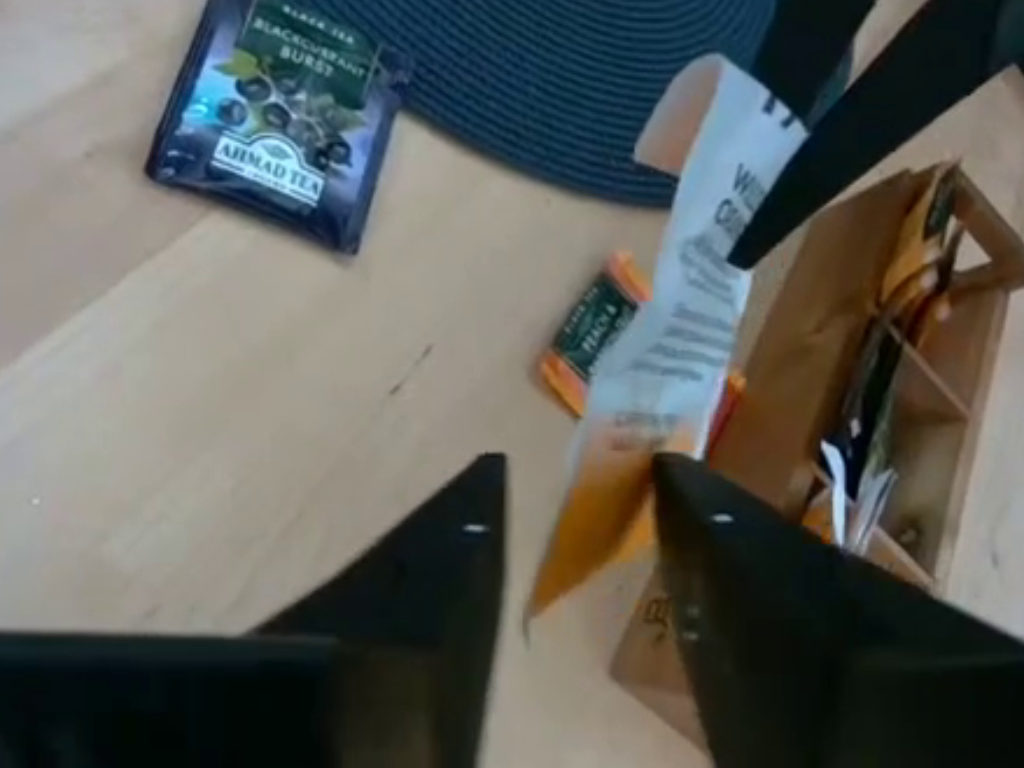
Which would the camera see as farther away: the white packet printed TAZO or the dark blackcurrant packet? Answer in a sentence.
Between the white packet printed TAZO and the dark blackcurrant packet, the one lying at greater depth is the dark blackcurrant packet.
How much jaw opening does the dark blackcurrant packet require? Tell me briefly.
Edge to edge, the dark blackcurrant packet spans 64 millimeters.
